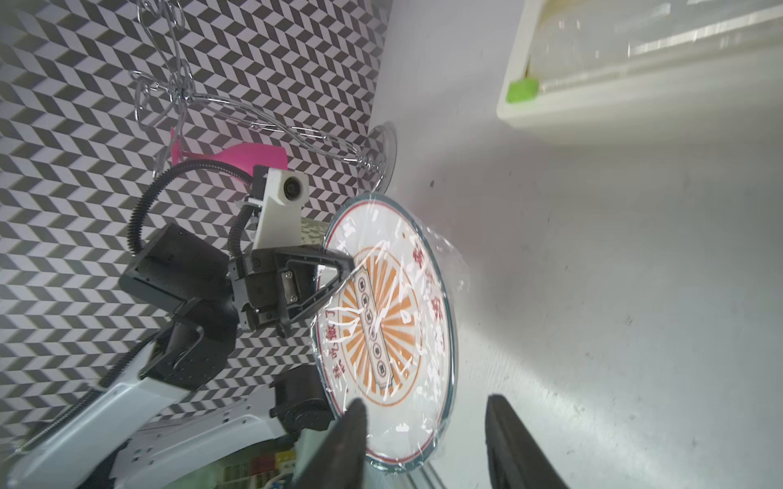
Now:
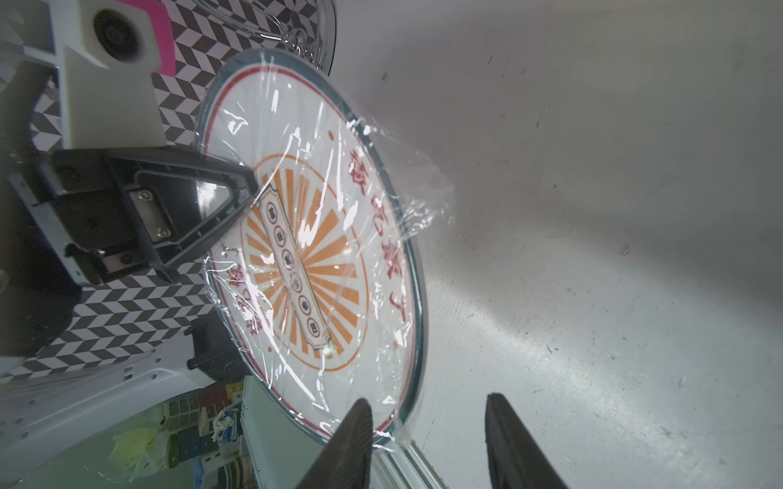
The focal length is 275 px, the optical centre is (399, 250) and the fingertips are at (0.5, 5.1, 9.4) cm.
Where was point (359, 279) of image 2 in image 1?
[416, 327]
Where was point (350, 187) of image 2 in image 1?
[413, 264]
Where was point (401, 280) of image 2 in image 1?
[442, 327]
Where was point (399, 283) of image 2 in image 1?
[440, 329]
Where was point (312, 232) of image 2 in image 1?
[387, 296]
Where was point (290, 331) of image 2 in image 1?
[364, 373]
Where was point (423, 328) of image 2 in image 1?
[455, 362]
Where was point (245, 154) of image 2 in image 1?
[350, 248]
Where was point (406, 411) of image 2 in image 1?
[438, 438]
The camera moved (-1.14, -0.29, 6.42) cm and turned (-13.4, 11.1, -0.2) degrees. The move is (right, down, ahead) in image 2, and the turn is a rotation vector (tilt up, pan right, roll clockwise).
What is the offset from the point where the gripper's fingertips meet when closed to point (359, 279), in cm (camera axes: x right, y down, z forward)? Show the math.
Same point in image 1: (416, 327)
Lens distortion: small, but non-square pixels can throw off triangulation
Depth by eye ≈ 12.1 cm
Right of the camera = (x - centre x) · depth / focal length = (359 - 399) · 12.1 / 275 = -1.8 cm
Down from the camera = (y - centre y) · depth / focal length = (279 - 250) · 12.1 / 275 = 1.3 cm
From the fingertips = (right, down, depth) - fingertips = (-1.8, 1.3, 12.1) - (0.5, 5.1, 9.4) = (-2.3, -3.8, 2.7) cm
Between the fingers? no
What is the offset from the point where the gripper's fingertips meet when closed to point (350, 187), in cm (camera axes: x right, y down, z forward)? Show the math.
Same point in image 1: (413, 264)
Lens distortion: small, but non-square pixels can throw off triangulation
Depth by eye ≈ 10.9 cm
Right of the camera ≈ -1.9 cm
Down from the camera ≈ -2.3 cm
From the fingertips = (right, down, depth) - fingertips = (-1.9, -2.3, 10.9) - (0.5, 5.1, 9.4) = (-2.4, -7.4, 1.5) cm
Between the fingers? no
